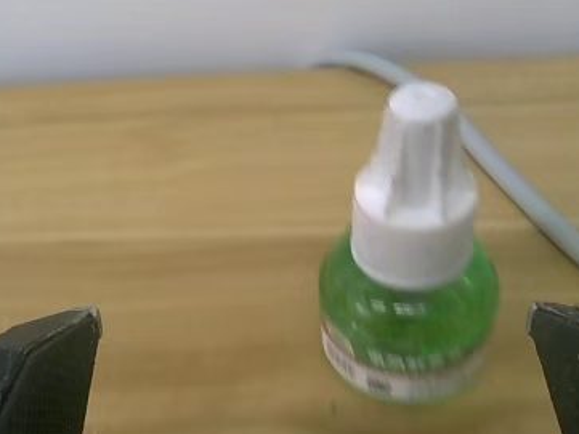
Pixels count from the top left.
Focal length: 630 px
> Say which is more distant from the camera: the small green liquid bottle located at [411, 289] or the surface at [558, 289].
The surface at [558, 289].
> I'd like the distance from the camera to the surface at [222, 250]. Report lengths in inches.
Approx. 8.6 inches.
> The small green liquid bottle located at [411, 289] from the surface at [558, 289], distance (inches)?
Approx. 2.5 inches.
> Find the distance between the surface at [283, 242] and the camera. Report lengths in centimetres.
Approx. 21.7 centimetres.
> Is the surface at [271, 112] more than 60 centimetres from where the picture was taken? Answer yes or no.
No.
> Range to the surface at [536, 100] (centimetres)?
Approx. 26.6 centimetres.
